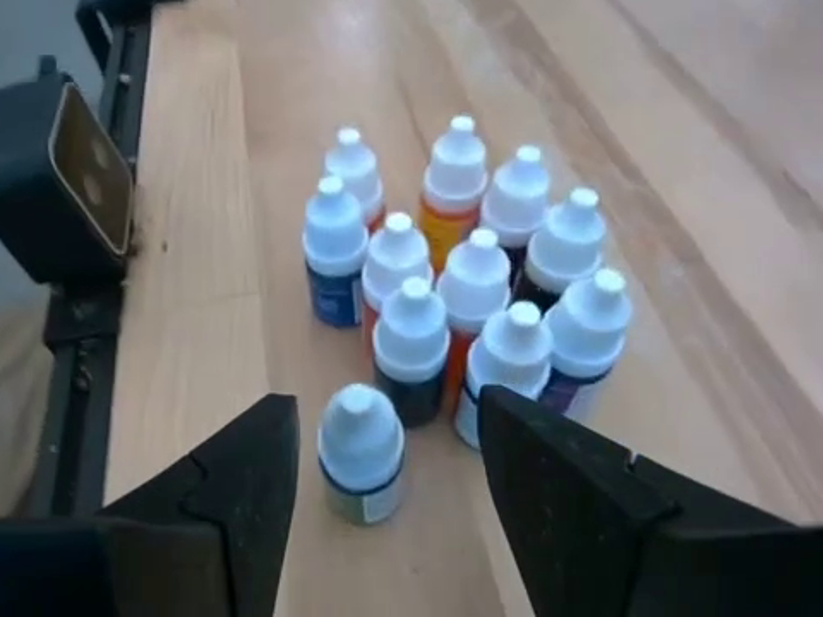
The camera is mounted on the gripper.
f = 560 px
Which way does the small white-capped bottle at (511, 348) slide in the picture if it's pulled toward the white cap at (359, 422), right or left?
1) right
2) left
2
If someone behind the camera can't find the white cap at (359, 422), should I say check to the right or left of the small white-capped bottle at (511, 348)?
1) left
2) right
1
